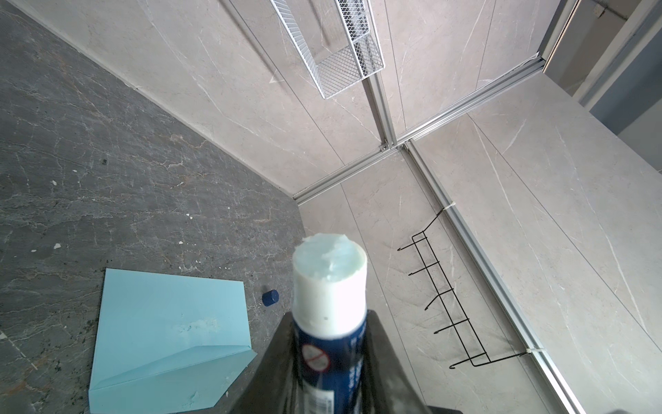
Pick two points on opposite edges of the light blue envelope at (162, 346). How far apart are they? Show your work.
True span: about 21.7 cm
Endpoints: (96, 340), (254, 356)
Span in the image = sqrt((254 - 96)^2 + (356 - 340)^2) = 159 px
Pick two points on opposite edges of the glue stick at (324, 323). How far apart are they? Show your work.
True span: about 2.3 cm
Endpoints: (294, 323), (365, 323)
Span in the image = 365 - 294 = 71 px
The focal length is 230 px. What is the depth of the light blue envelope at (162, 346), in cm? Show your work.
Distance from the camera = focal length * true span / span in the image = 230 * 21.7 / 159 = 31.4 cm
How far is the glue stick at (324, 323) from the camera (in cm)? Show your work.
Distance from the camera = focal length * true span / span in the image = 230 * 2.3 / 71 = 7.5 cm
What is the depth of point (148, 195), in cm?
34.9
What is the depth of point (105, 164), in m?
0.312
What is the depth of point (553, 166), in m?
0.661
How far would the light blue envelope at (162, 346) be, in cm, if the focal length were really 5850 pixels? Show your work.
Distance from the camera = focal length * true span / span in the image = 5850 * 21.7 / 159 = 798.4 cm
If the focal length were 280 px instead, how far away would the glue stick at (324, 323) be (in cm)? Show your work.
Distance from the camera = focal length * true span / span in the image = 280 * 2.3 / 71 = 9.1 cm
